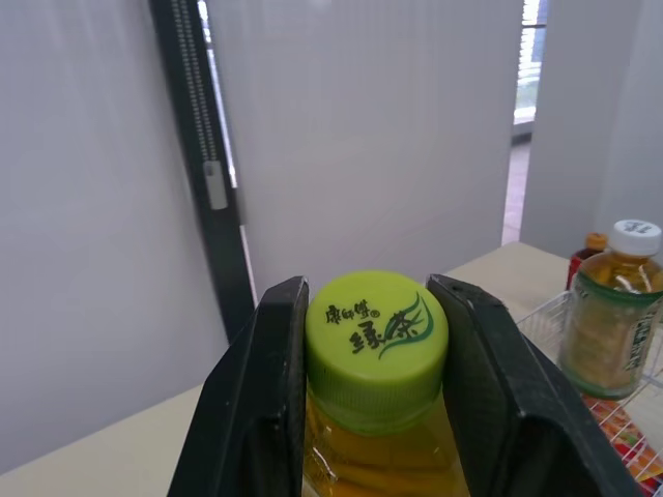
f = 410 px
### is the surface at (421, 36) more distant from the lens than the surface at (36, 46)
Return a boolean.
True

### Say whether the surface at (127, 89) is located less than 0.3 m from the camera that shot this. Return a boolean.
False

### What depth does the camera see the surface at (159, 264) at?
Approx. 0.670 m

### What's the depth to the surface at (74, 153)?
Approx. 0.549 m

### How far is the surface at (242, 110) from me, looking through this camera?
Approx. 0.646 m

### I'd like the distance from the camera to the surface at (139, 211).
Approx. 0.623 m

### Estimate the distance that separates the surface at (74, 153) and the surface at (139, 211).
Approx. 0.117 m

